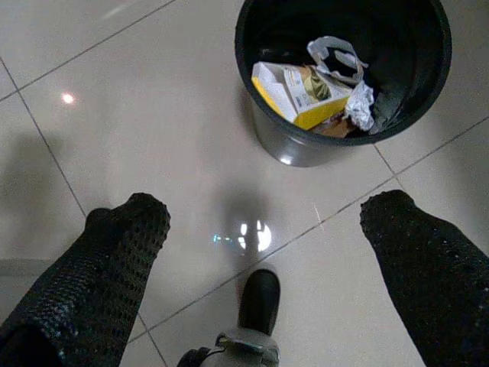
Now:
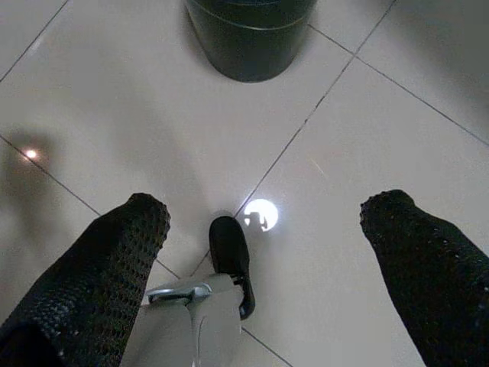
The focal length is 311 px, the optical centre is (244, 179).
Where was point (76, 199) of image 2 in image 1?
[73, 201]
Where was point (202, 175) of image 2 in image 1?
[200, 230]
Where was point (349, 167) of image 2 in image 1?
[344, 283]
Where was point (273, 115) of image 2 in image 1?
[292, 200]
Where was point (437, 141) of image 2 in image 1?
hidden
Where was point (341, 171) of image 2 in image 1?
[334, 284]
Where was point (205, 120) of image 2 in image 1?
[226, 178]
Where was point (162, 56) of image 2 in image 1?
[211, 100]
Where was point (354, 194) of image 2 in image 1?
[337, 312]
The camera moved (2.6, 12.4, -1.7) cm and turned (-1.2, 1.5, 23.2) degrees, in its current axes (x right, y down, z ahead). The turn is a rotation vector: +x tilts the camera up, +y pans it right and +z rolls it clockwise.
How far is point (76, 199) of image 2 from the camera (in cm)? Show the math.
In image 1: (73, 201)
Lens distortion: small
Corrected for the turn = (73, 201) rotated by (1.2, -1.5, -23.2) degrees = (85, 263)
Shift in y = 263 - 199 = 64 px
Pixels from centre = 263 - 179 = 84 px
Depth = (focal length · move down - pixels from centre · move ahead) / shift = (311 · 12.4 - 84 · (-1.7)) / 64 = (3856.4 - (-142.8)) / 64 = 3999.2 / 64 = 62.5 cm
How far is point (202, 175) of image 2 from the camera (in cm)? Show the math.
In image 1: (200, 230)
Lens distortion: small
Corrected for the turn = (200, 230) rotated by (1.2, -1.5, -23.2) degrees = (214, 238)
Shift in y = 238 - 175 = 63 px
Pixels from centre = 238 - 179 = 59 px
Depth = (focal length · move down - pixels from centre · move ahead) / shift = (311 · 12.4 - 59 · (-1.7)) / 63 = (3856.4 - (-100.3)) / 63 = 3956.7 / 63 = 62.8 cm
